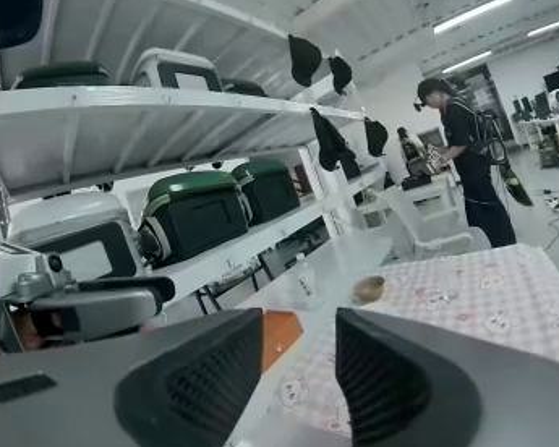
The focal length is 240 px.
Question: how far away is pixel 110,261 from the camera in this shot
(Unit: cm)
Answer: Pixel 110,261 sits about 53.3 centimeters away.

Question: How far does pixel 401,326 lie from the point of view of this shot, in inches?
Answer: 3.5 inches or so.

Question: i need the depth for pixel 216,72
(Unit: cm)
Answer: Close to 77.8 centimeters.

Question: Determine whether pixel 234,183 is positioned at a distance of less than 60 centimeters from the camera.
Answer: No

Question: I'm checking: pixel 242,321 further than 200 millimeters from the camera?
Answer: No

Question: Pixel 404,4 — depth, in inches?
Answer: I'd say 85.7 inches.

